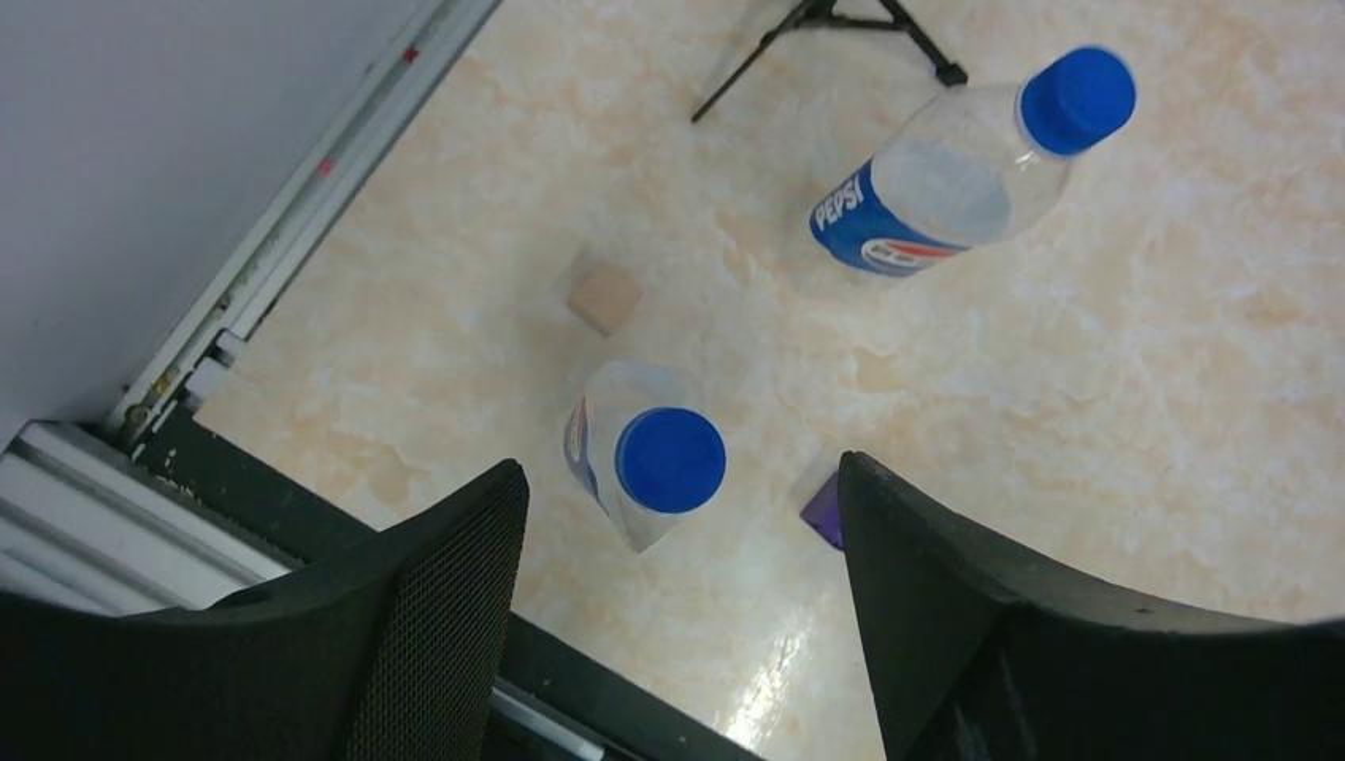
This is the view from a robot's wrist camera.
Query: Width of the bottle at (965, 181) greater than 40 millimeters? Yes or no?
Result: yes
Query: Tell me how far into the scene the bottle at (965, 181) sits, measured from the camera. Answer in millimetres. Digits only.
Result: 266
